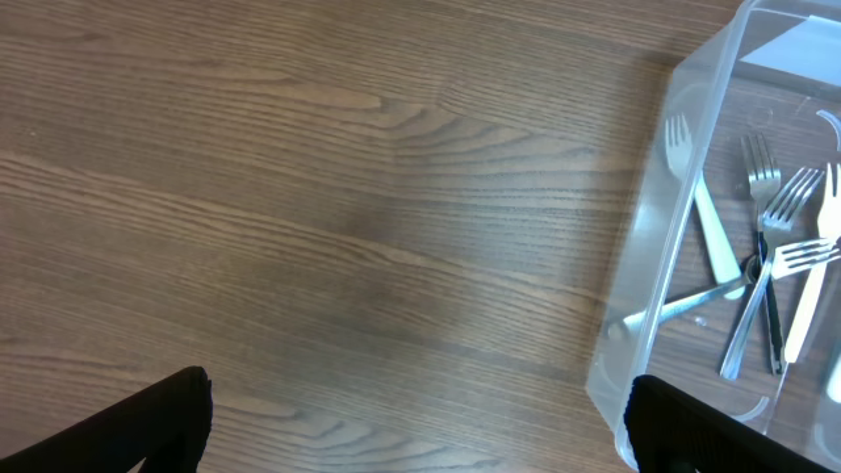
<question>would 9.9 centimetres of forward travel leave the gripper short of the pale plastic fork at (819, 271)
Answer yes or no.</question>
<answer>yes</answer>
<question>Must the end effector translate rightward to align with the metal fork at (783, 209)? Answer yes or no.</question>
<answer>yes</answer>
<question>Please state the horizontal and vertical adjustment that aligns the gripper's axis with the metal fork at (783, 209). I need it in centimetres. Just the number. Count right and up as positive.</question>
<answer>(30.9, -6.5)</answer>
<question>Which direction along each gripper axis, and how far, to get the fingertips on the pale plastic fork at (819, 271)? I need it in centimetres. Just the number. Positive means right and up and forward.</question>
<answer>(33.8, -11.1, 23.9)</answer>
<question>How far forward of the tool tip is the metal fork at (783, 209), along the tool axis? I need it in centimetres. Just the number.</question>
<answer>26.3</answer>
